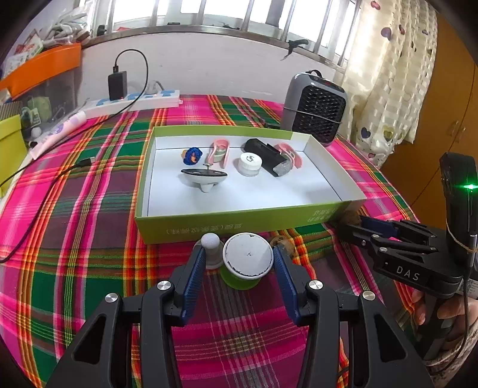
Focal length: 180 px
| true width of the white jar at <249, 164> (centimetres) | 2.8 |
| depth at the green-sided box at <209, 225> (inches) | 5.3 |
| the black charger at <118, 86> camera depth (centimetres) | 28.0 |
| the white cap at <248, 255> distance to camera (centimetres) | 11.6 |
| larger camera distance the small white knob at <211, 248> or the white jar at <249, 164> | white jar |
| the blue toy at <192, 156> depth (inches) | 8.0 |
